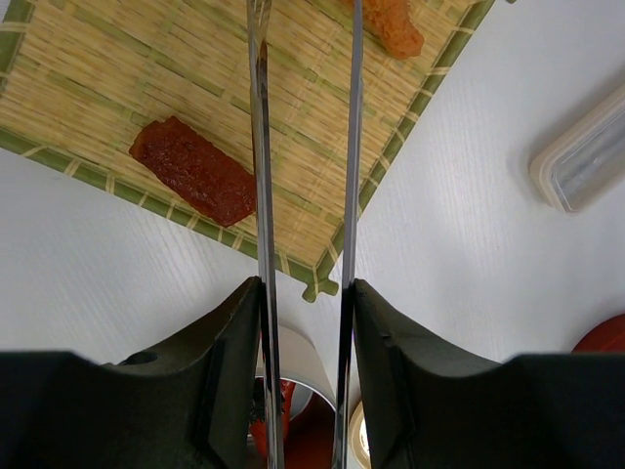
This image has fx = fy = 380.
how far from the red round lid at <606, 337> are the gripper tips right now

320mm

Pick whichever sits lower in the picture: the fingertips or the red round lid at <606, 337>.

the red round lid at <606, 337>

